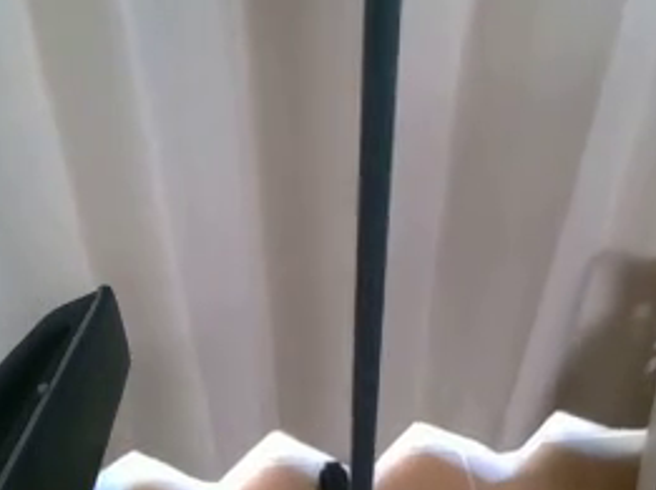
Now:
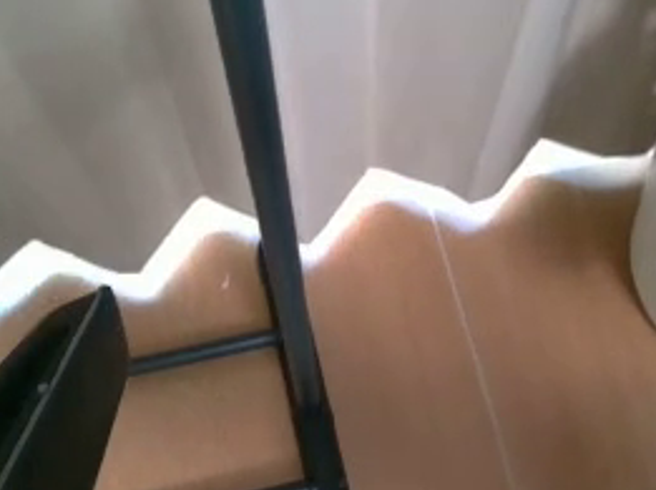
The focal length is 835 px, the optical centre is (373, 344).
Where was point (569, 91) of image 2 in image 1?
[578, 370]
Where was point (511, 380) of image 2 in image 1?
out of view
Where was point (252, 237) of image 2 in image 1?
[315, 464]
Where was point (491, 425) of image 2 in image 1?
out of view
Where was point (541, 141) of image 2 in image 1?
[556, 412]
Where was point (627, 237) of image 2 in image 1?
out of view
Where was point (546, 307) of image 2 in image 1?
out of view
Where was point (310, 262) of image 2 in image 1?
out of view
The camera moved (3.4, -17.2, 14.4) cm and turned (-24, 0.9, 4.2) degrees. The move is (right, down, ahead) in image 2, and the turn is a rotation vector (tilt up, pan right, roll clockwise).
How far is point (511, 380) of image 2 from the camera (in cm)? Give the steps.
Match in image 1: out of view, so can't triangulate
Depth ≈ 87.0 cm
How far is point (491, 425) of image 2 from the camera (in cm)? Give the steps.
Match in image 1: out of view, so can't triangulate
Depth ≈ 84.9 cm
